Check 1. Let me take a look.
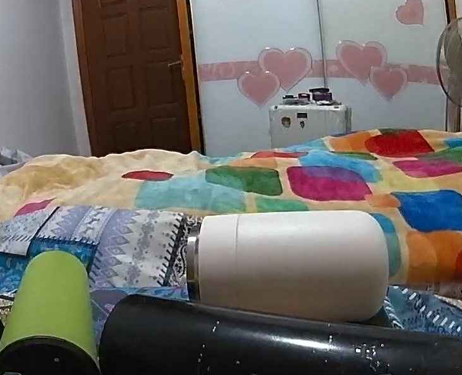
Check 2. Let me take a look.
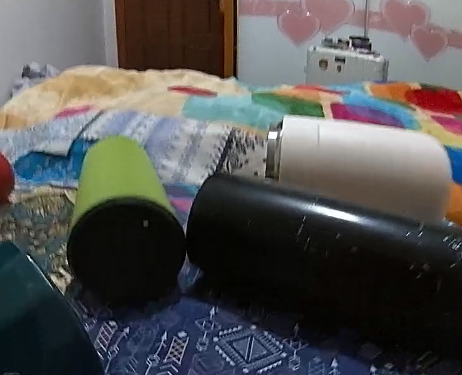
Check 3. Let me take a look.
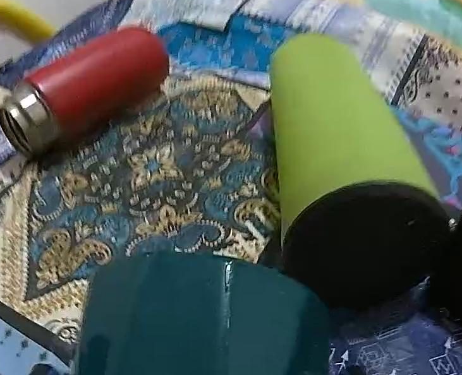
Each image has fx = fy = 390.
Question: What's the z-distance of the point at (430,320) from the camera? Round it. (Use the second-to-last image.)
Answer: About 17 cm

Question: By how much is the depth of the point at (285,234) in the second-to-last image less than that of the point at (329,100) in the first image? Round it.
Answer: 166 cm

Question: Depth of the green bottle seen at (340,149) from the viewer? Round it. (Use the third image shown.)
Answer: About 14 cm

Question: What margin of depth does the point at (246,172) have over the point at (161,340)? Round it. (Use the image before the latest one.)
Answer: About 39 cm

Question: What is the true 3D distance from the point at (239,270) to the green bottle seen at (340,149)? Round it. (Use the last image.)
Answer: About 7 cm

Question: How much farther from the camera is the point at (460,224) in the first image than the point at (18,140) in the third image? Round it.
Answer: 38 cm

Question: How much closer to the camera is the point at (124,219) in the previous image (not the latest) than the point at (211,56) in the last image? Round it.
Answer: 30 cm

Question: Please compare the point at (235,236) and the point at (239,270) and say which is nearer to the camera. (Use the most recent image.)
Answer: The point at (239,270)

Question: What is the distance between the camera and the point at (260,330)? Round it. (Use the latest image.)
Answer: About 8 cm

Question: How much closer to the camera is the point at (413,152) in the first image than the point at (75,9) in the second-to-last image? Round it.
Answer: 130 cm

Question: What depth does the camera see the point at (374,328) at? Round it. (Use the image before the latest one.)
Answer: About 19 cm

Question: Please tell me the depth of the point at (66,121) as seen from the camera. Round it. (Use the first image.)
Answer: About 268 cm

